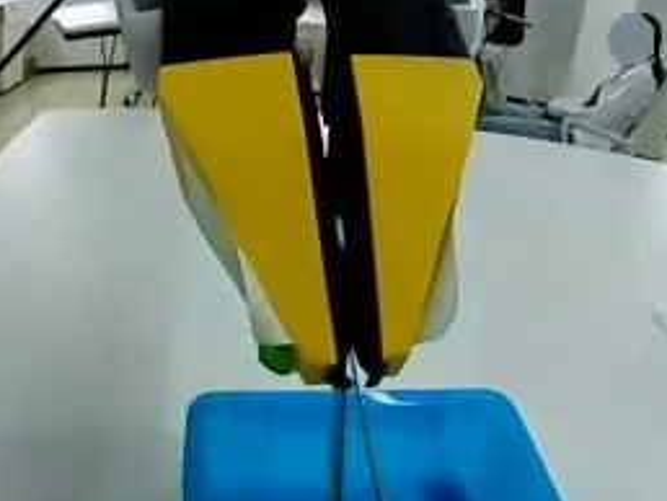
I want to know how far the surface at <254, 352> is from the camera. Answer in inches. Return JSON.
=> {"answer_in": 11.3}
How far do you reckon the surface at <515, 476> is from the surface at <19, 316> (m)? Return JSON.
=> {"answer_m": 0.281}
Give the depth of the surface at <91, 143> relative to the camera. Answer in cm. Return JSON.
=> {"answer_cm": 54.8}
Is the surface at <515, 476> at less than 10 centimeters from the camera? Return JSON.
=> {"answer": false}
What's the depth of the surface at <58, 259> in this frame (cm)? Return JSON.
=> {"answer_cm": 34.5}
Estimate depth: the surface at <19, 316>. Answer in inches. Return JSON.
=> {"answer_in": 11.3}
